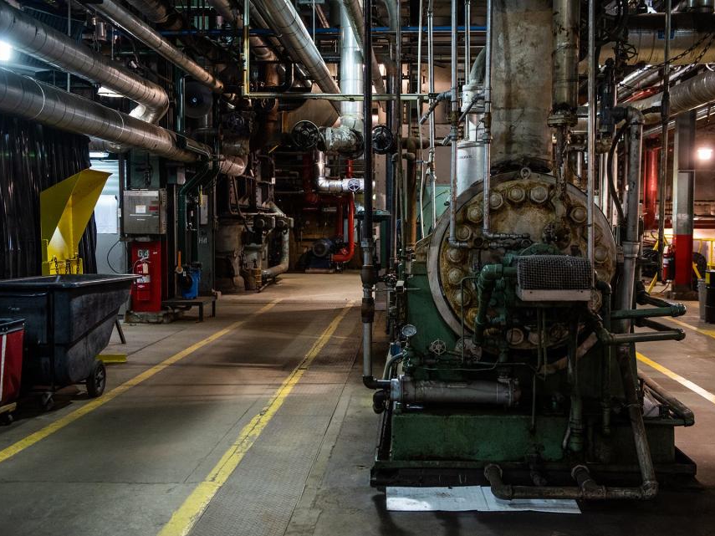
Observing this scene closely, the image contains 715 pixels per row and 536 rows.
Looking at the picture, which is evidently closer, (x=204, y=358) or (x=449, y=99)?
(x=449, y=99)

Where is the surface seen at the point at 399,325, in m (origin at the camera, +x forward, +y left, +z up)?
(4.41, -0.30, -0.41)

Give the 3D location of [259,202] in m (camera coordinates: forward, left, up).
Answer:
(17.29, 2.69, 1.80)

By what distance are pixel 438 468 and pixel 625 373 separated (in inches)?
52.1

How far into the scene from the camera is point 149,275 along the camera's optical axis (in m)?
10.9

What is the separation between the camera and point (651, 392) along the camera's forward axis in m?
4.56

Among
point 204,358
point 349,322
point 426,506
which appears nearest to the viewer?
point 426,506

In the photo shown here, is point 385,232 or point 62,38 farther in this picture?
point 385,232

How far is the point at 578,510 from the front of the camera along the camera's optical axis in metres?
3.66

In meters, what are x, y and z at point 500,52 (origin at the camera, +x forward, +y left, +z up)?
(4.32, -0.99, 1.50)

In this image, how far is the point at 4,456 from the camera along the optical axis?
4712mm

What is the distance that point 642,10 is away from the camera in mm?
8829

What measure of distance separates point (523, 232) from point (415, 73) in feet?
48.0

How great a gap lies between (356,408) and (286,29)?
453 cm

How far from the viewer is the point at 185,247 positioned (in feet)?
41.9

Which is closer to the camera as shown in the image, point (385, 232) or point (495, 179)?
point (495, 179)

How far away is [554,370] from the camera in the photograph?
4069 millimetres

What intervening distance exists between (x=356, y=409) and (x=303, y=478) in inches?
65.5

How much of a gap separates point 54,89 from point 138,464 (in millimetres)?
4401

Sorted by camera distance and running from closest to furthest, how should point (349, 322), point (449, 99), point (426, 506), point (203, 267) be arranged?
point (426, 506)
point (449, 99)
point (349, 322)
point (203, 267)

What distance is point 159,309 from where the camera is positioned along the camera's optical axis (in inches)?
435

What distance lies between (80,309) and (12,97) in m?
2.15

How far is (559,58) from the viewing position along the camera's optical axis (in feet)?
13.6
